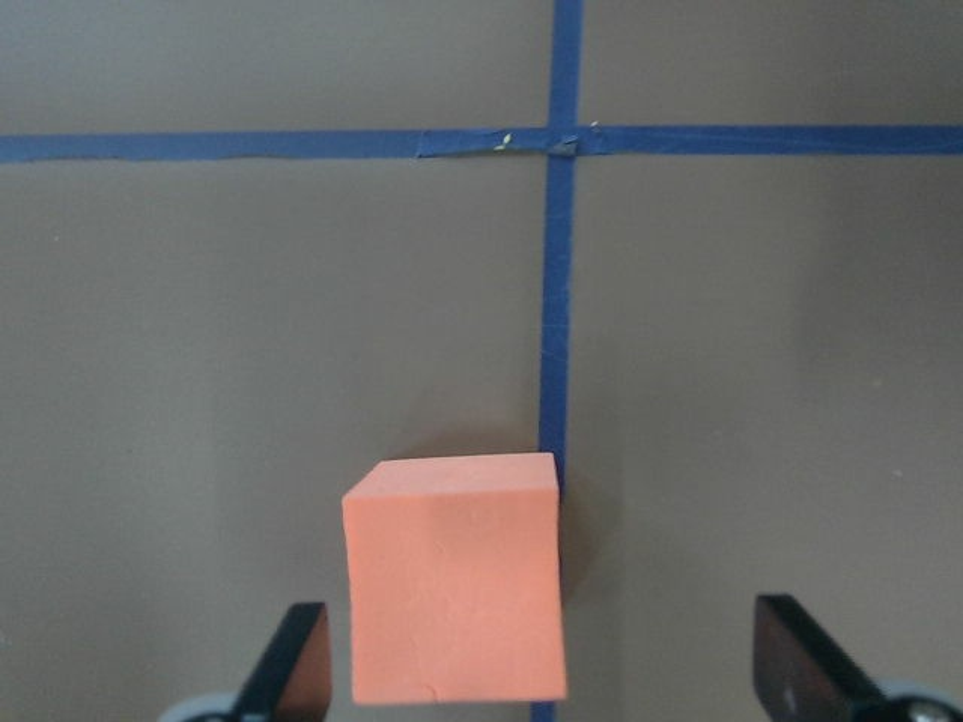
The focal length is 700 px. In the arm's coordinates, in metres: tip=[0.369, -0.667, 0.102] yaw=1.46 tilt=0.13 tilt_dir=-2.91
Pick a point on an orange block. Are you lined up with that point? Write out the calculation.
Orange block: at (453, 537)
Where the gripper would land: (534, 577)
Offset right in the image ≈ -0.021 m
Offset up in the image ≈ 0.012 m
Image right, in the arm's axes = (cos(yaw), sin(yaw)) = (cos(1.46), sin(1.46)) = (0.111, 0.994)
Image up, in the arm's axes = (-sin(yaw), cos(yaw)) = (-0.994, 0.111)
Move = offset right × image right + offset up × image up = -0.021 × (0.111, 0.994) + 0.012 × (-0.994, 0.111) = (-0.014, -0.020) m
New position = tip + move = (0.369, -0.667) + (-0.014, -0.020) = (0.355, -0.687) m
Distance to move = √((-0.014)² + (-0.020)²) = 0.024 m
Lined up (within 0.02 m)? 0.024 ≥ 0.02, so no
